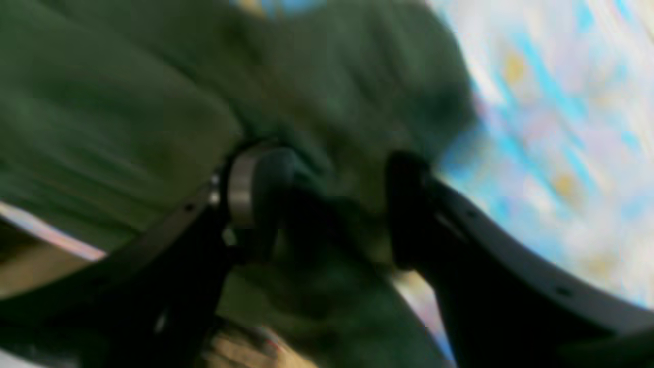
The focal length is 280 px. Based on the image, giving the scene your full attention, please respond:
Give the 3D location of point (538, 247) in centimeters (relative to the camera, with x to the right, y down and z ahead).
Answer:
(8.8, 2.6, 11.5)

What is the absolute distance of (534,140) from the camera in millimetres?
102

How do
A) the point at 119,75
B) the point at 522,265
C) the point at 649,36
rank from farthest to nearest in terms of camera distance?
the point at 119,75 > the point at 649,36 > the point at 522,265

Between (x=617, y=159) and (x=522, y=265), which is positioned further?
(x=617, y=159)

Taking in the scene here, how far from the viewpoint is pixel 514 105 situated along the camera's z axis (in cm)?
10.0

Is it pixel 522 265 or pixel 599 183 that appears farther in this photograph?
pixel 599 183

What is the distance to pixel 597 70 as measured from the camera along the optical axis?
0.09 meters

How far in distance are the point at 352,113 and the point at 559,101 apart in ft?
0.23

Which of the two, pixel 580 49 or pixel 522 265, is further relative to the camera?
pixel 580 49

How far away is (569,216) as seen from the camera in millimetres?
108

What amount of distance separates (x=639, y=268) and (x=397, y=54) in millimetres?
126

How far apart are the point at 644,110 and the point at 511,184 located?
45mm

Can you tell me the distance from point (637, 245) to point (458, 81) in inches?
3.74

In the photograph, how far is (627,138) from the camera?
0.10 m

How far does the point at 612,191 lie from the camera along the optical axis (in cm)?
10.1

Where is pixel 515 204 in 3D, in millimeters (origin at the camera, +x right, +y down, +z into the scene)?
(76, 8, 112)

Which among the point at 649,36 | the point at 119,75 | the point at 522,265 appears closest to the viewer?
the point at 522,265

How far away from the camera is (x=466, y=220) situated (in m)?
0.07

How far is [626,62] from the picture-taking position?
0.288ft

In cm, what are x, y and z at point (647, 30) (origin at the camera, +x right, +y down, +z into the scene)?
(9.9, -4.8, 8.4)

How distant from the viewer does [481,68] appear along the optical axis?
0.10m

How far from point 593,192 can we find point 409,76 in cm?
8.3

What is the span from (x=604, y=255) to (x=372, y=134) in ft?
0.34
